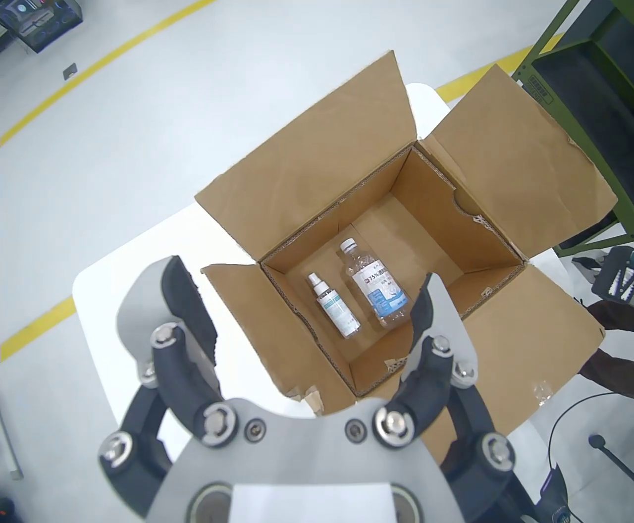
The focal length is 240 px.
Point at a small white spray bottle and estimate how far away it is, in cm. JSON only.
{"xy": [335, 306], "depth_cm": 44.3}
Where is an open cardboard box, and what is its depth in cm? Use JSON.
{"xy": [501, 178], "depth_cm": 30.0}
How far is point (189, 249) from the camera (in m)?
0.531
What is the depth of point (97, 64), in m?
1.454
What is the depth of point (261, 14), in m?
1.388
